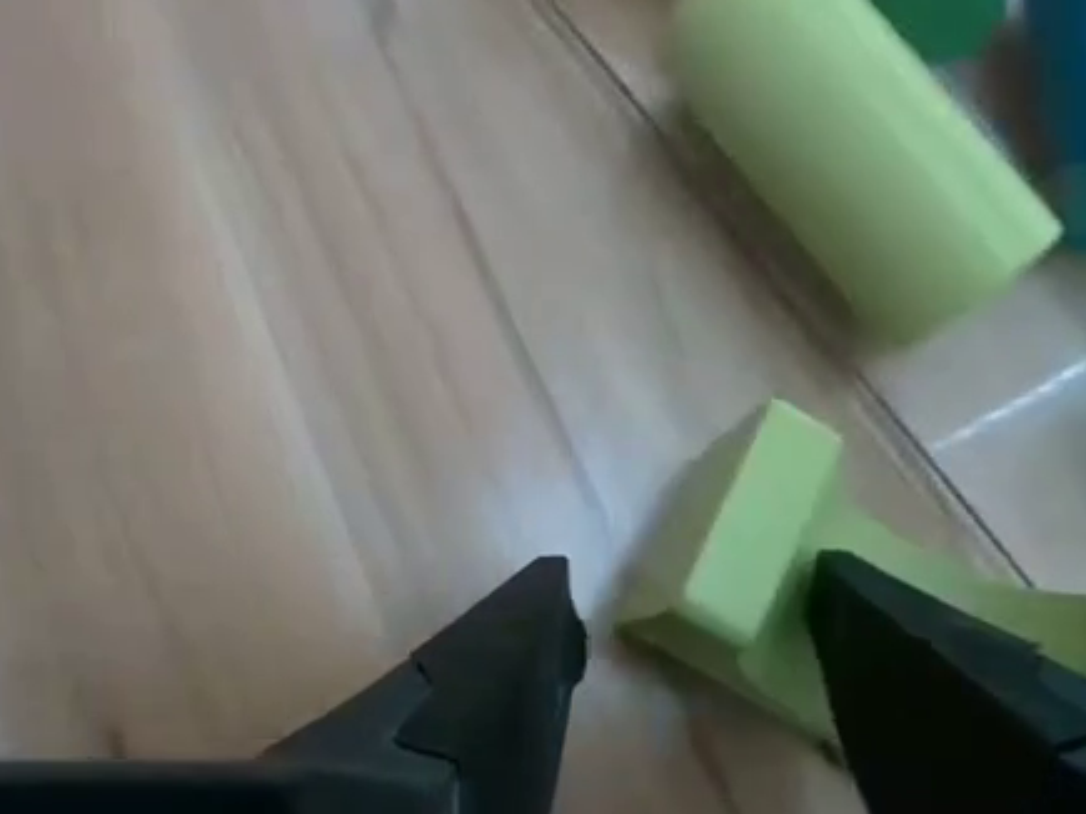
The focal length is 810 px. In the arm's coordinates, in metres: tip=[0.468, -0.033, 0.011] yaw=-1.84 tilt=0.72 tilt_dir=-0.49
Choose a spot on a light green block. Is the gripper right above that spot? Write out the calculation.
Light green block: pixel (742, 530)
Spot straight below the gripper: (705, 590)
Error right in the image: about 0.000 m
Error up in the image: about 0.005 m
Image right, in the arm's axes = (cos(yaw), sin(yaw)) = (cos(-1.84), sin(-1.84)) = (-0.266, -0.964)
Image up, in the arm's axes = (-sin(yaw), cos(yaw)) = (0.964, -0.266)
Move = error right * image right + error up * image up = 0.000 * (-0.266, -0.964) + 0.005 * (0.964, -0.266) = (0.005, -0.001) m
Target = tip + move = (0.468, -0.033) + (0.005, -0.001) = (0.473, -0.034) m
Length of the move = sqrt(0.005^2 + (-0.001)^2) = 0.005 m
Lined up (within 0.02 m)? 0.005 < 0.02, so yes
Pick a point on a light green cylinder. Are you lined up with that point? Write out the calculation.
Light green cylinder: pixel (862, 166)
Spot straight below the gripper: (705, 590)
Error right in the image: about 0.018 m
Error up in the image: about 0.058 m
Image right, in the arm's axes = (cos(yaw), sin(yaw)) = (cos(-1.84), sin(-1.84)) = (-0.266, -0.964)
Image up, in the arm's axes = (-sin(yaw), cos(yaw)) = (0.964, -0.266)
Move = error right * image right + error up * image up = 0.018 * (-0.266, -0.964) + 0.058 * (0.964, -0.266) = (0.051, -0.033) m
Target = tip + move = (0.468, -0.033) + (0.051, -0.033) = (0.519, -0.066) m
Length of the move = sqrt(0.051^2 + (-0.033)^2) = 0.061 m
Lined up (within 0.02 m)? 0.061 >= 0.02, so no
